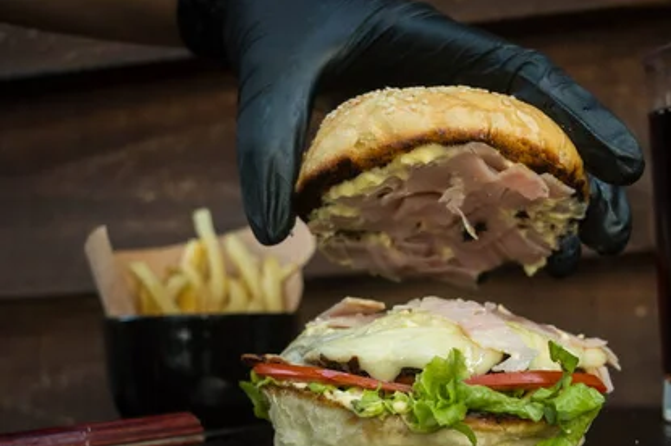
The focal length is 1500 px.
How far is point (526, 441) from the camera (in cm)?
52.3
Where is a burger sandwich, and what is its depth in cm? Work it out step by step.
Location: (429, 388)
Endpoints: (244, 388), (610, 385)
Size in pixels = √((610 - 244)² + (388 - 385)²) = 366 px
Physical size ≈ 12.7 cm
Depth = focal length · physical size / size in pixels = 1500 · 12.7 / 366 = 52.0 cm
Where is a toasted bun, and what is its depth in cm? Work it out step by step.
Location: (384, 438)
Endpoints: (274, 429), (552, 435)
Size in pixels = √((552 - 274)² + (435 - 429)²) = 278 px
Physical size ≈ 9.6 cm
Depth = focal length · physical size / size in pixels = 1500 · 9.6 / 278 = 51.8 cm
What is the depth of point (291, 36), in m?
0.602
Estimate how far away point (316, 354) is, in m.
0.538
